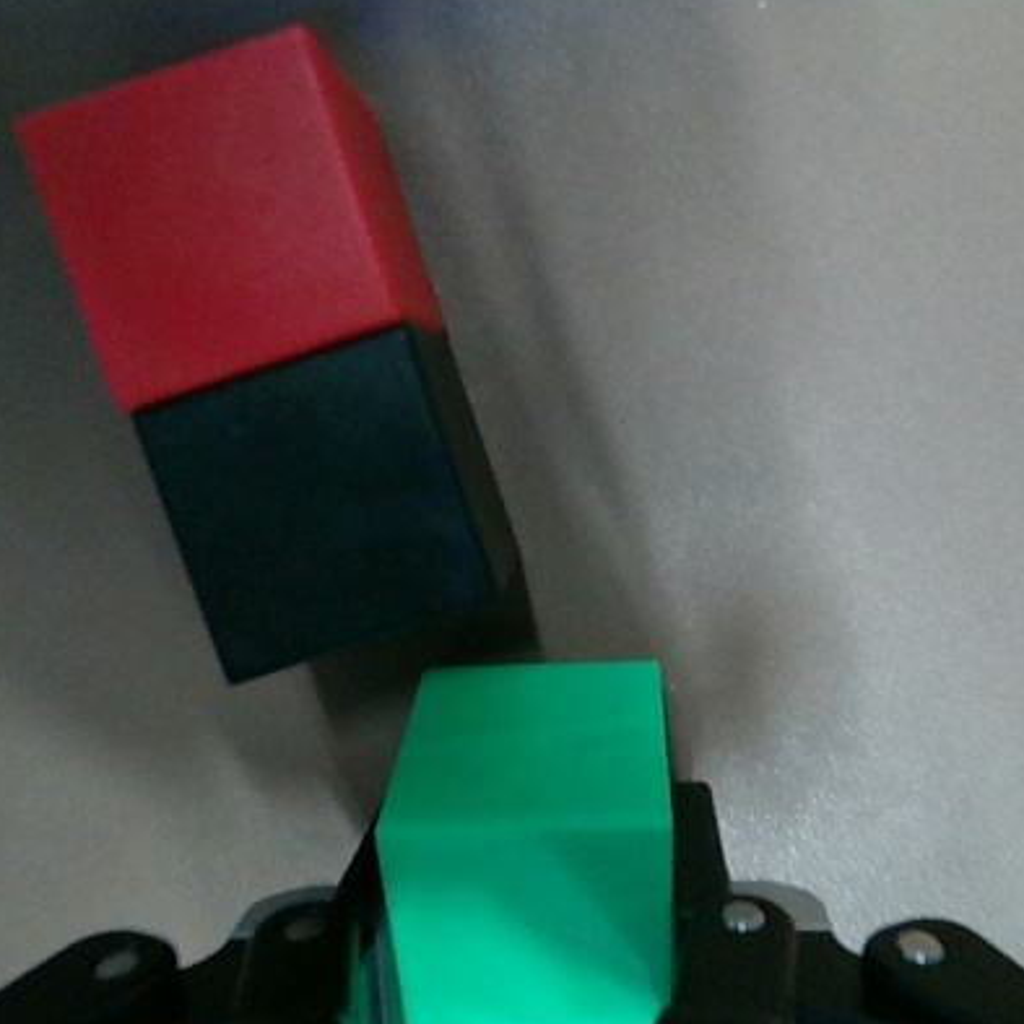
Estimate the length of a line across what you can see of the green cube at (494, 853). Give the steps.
True size ~ 3.5 cm
Opposite edges: (380, 858), (671, 847)
Apparent size = sqrt((671 - 380)**2 + (858 - 847)**2) = 291 px
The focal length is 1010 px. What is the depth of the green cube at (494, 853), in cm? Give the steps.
Depth = focal length * true size / apparent size = 1010 * 3.5 / 291 = 12.1 cm
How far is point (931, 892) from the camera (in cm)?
16.4
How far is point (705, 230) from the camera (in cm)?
15.2
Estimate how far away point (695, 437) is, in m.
0.155
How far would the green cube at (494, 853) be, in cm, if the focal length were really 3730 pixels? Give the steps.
Depth = focal length * true size / apparent size = 3730 * 3.5 / 291 = 44.9 cm
